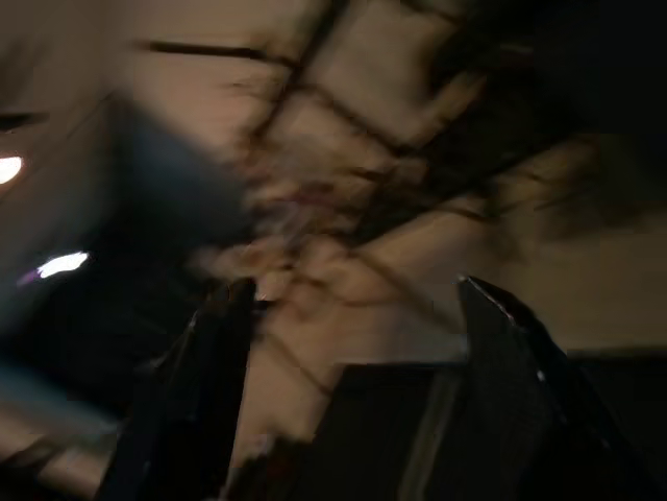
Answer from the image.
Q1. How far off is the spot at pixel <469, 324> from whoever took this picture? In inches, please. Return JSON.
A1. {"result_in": 4.3}

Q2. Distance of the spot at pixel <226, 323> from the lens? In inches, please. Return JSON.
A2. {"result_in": 3.3}

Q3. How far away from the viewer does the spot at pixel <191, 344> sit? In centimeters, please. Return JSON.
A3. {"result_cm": 7.5}

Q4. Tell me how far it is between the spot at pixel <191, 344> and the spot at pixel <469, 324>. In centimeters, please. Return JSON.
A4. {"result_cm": 6.8}

